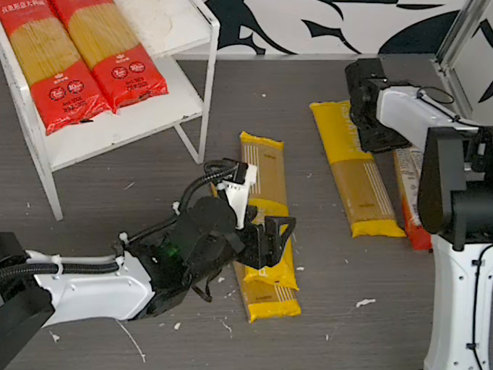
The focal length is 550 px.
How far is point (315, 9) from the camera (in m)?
1.188
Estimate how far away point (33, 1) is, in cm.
81.0
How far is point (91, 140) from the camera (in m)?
0.899
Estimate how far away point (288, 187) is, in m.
1.015
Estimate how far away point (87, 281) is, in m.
0.546
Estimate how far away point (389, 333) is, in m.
0.865
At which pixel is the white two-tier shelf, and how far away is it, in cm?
(178, 27), 81.6 cm
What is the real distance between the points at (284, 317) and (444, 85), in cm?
69.9
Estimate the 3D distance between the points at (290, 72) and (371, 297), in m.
0.549
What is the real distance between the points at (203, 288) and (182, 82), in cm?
37.5
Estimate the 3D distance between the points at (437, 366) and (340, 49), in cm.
76.4
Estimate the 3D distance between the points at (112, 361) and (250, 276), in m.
0.248
